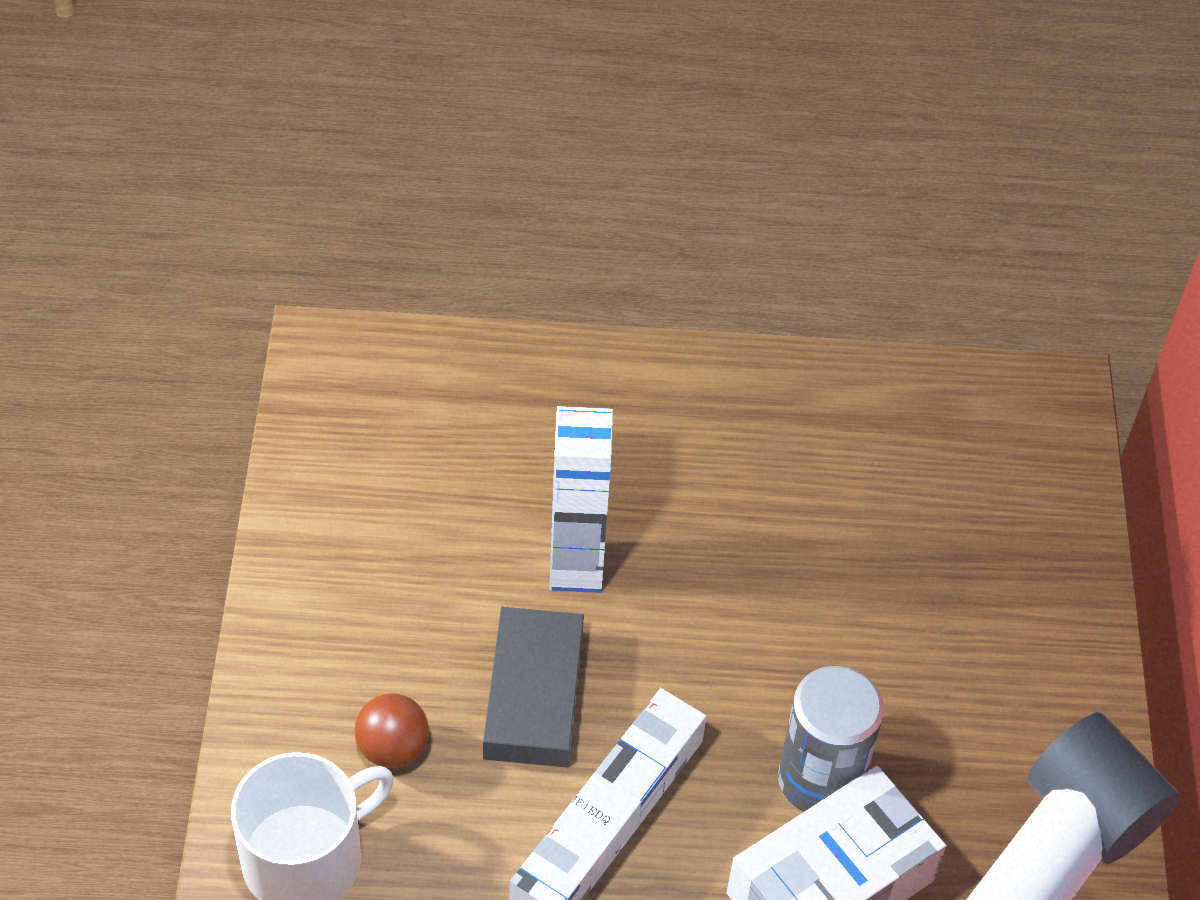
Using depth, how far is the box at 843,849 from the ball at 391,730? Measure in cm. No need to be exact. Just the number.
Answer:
35
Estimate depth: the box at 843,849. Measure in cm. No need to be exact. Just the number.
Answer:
165
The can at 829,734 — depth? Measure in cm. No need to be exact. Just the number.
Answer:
164
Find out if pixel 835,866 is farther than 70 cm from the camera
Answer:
yes
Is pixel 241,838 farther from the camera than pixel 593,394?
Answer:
no
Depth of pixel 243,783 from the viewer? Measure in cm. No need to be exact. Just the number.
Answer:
164
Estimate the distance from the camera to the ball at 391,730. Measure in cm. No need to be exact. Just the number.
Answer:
170
